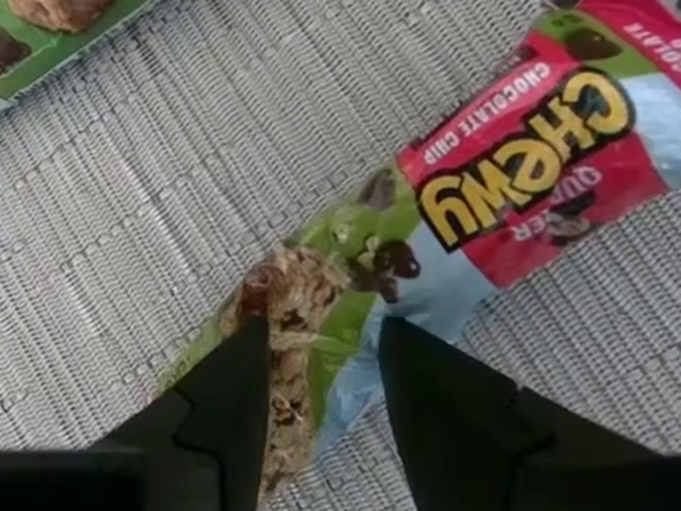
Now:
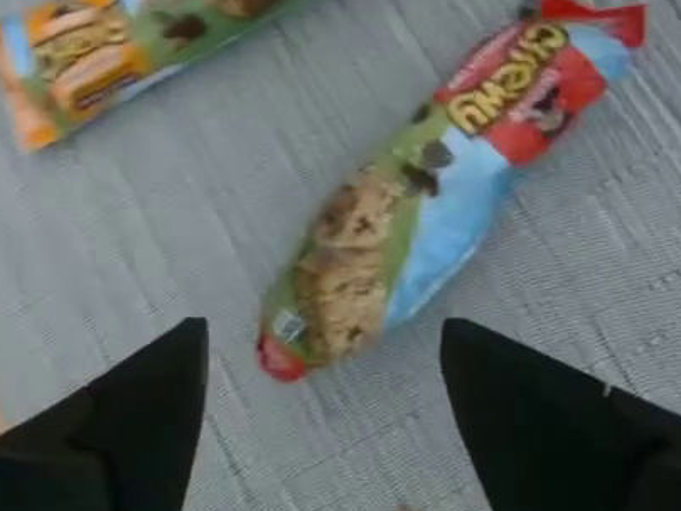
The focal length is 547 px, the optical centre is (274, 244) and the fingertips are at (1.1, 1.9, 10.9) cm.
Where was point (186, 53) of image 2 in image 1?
[7, 83]
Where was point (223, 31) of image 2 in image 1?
[50, 51]
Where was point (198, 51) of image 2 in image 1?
[23, 79]
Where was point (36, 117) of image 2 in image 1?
out of view
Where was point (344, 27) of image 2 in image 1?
[216, 30]
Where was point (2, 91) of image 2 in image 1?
out of view
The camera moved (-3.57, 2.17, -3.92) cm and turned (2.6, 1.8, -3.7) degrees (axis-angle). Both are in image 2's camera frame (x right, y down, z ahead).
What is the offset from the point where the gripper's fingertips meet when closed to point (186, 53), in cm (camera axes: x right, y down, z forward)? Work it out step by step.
Same point in image 1: (7, 83)
Lens distortion: small
Without the rotation = (7, 83) rotated by (-2.6, -1.8, 3.7) degrees = (-1, 90)
Shift in x = -1 - 186 = -187 px
Pixels from centre = -1 - 274 = -275 px
Depth = (focal length * move right - pixels from centre * move ahead) / shift = (547 * (-3.57) - (-275) * (-3.92)) / (-187) = (-1952.79 - 1078) / (-187) = -3030.79 / (-187) = 16.2 cm
Right of the camera = (x - centre x) * depth / focal length = (186 - 274) * 16.2 / 547 = -2.6 cm
Down from the camera = (y - centre y) * depth / focal length = (53 - 244) * 16.2 / 547 = -5.7 cm
From the fingertips = (right, down, depth) - fingertips = (-2.6, -5.7, 16.2) - (1.1, 1.9, 10.9) = (-3.7, -7.6, 5.3) cm
If I closed now, would that point be between the fingertips? no
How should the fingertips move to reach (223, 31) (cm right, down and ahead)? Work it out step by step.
Same point in image 1: (50, 51)
Lens distortion: small
Without the rotation = (50, 51) rotated by (-2.6, -1.8, 3.7) degrees = (46, 62)
Shift in x = 46 - 223 = -177 px
Pixels from centre = 46 - 274 = -228 px
Depth = (focal length * move right - pixels from centre * move ahead) / shift = (547 * (-3.57) - (-228) * (-3.92)) / (-177) = (-1952.79 - 893.76) / (-177) = -2846.55 / (-177) = 16.1 cm
Right of the camera = (x - centre x) * depth / focal length = (223 - 274) * 16.1 / 547 = -1.5 cm
Down from the camera = (y - centre y) * depth / focal length = (31 - 244) * 16.1 / 547 = -6.3 cm
From the fingertips = (right, down, depth) - fingertips = (-1.5, -6.3, 16.1) - (1.1, 1.9, 10.9) = (-2.6, -8.2, 5.2) cm
If I closed now, would that point be between the fingertips? no
